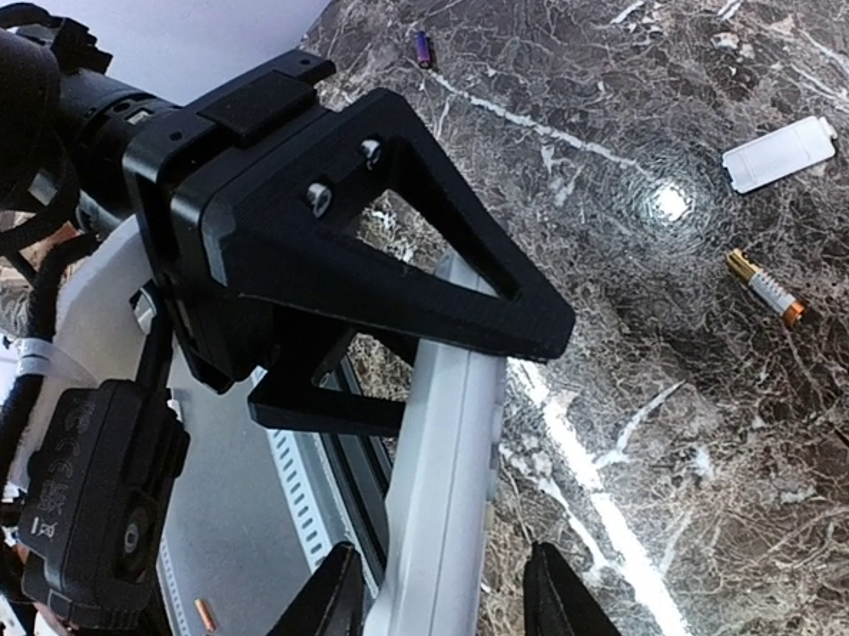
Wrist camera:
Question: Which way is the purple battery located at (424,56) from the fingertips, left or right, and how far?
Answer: Left: 1.9 centimeters

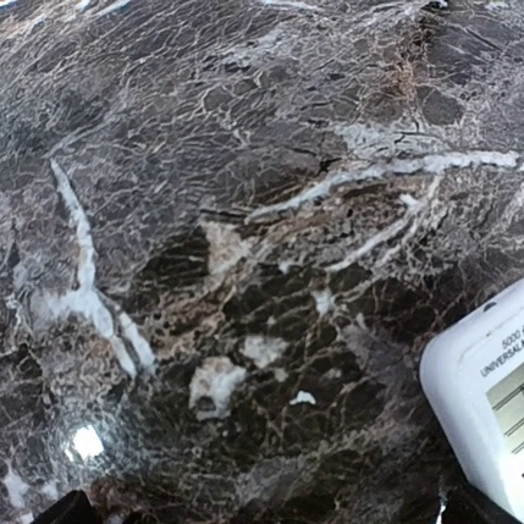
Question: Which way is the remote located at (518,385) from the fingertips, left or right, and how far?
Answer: Right: 5.8 centimeters

